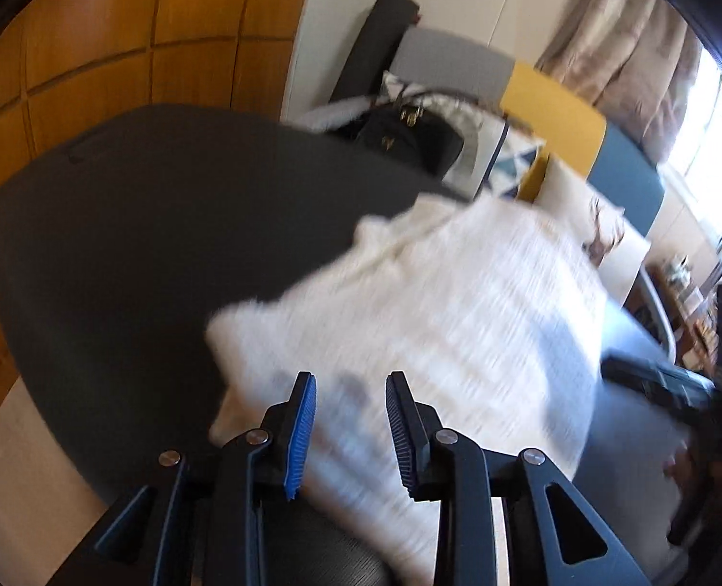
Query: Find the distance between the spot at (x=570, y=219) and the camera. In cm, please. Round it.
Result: 71 centimetres.
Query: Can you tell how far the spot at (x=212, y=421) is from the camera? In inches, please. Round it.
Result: 6 inches, roughly.
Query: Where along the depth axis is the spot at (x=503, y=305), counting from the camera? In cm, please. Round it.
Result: Depth: 25 centimetres.
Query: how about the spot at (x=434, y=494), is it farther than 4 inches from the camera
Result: No.
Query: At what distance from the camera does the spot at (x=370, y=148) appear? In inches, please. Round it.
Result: Close to 29 inches.
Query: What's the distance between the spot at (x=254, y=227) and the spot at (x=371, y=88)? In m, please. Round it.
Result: About 0.87 metres, straight-line.
